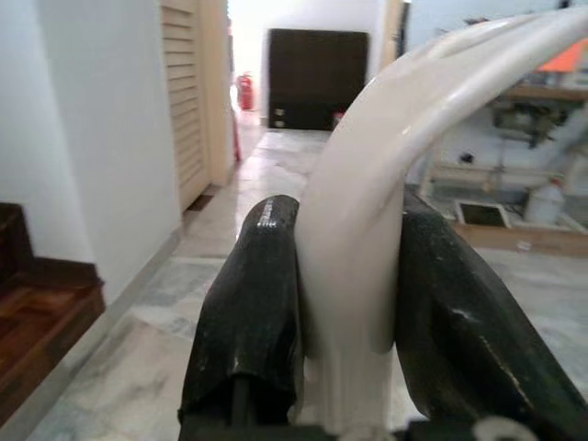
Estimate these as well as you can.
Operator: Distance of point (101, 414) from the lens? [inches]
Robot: 34.1 inches
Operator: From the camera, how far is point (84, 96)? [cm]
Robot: 91.9 centimeters
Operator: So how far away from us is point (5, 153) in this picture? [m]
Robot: 0.904 meters
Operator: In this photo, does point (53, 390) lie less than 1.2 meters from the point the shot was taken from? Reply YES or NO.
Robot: YES
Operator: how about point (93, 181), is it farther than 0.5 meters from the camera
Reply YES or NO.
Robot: YES
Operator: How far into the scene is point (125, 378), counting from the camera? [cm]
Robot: 95.3 centimeters
